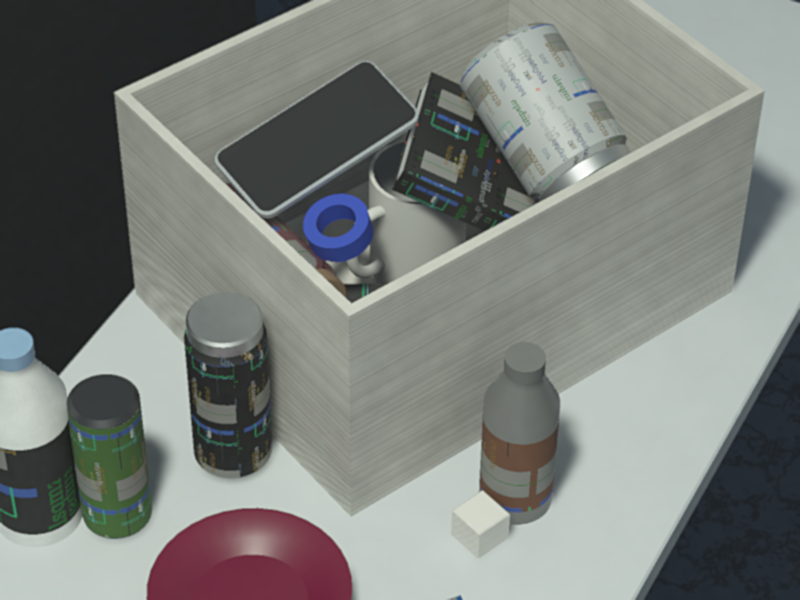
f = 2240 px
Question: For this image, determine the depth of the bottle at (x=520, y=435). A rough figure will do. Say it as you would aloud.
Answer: one hundred sixty-three centimetres

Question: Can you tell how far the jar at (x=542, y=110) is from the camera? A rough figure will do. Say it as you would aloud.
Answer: one hundred seventy-four centimetres

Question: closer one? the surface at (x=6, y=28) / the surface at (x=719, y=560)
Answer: the surface at (x=6, y=28)

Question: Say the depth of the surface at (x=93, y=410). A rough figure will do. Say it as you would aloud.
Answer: one hundred sixty centimetres

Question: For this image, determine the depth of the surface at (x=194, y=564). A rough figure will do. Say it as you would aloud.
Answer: one hundred sixty-seven centimetres

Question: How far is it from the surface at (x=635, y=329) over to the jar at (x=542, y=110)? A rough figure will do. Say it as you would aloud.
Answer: twenty centimetres

